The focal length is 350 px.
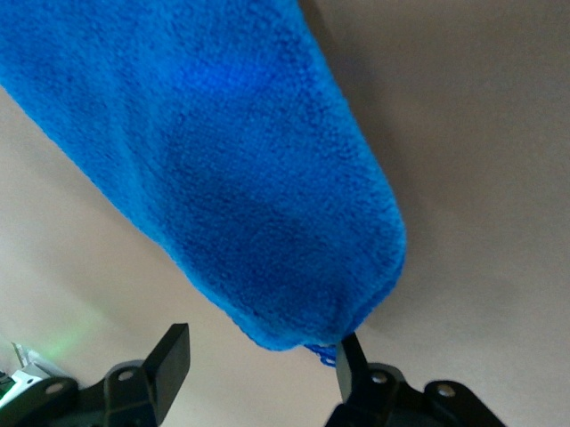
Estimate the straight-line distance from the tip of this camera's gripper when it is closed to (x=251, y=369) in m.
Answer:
0.074

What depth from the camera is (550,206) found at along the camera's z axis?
0.306 ft

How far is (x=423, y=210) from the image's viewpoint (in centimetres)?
10.9

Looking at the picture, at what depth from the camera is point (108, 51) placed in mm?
101

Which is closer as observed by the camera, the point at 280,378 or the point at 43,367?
the point at 280,378

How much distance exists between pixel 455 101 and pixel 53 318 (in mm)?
383

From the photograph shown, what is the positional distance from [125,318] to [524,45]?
0.276m

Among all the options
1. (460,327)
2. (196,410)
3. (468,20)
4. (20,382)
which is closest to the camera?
(468,20)

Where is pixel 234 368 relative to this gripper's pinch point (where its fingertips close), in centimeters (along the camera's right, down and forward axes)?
(-2.5, 4.5, 6.9)

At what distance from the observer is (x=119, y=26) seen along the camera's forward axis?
95mm

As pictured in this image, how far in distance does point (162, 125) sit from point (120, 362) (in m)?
0.302

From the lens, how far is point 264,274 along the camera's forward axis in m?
0.122

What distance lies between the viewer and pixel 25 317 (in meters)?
0.367

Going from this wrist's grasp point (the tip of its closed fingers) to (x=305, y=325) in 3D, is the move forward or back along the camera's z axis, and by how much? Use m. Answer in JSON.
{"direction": "back", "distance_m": 0.038}

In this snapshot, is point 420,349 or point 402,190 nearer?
point 402,190

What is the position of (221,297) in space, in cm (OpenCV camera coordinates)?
(-2.4, 3.1, 12.8)

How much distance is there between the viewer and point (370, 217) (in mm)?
100

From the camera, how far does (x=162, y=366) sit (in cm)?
12.3

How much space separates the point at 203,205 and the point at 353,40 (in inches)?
2.65

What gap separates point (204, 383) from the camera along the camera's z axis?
0.890 feet

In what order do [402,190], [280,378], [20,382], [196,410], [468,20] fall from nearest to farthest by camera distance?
[468,20], [402,190], [280,378], [196,410], [20,382]

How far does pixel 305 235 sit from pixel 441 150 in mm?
48

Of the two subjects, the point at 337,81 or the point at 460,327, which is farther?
the point at 460,327

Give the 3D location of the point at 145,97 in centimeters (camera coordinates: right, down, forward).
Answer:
(-4.3, -3.6, 10.5)

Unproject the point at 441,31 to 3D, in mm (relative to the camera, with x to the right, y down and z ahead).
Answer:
(36, -43, 80)

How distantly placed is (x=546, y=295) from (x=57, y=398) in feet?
0.500

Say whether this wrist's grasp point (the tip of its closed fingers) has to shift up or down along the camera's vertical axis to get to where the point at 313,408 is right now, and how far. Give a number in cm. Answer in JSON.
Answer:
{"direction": "down", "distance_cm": 6.6}
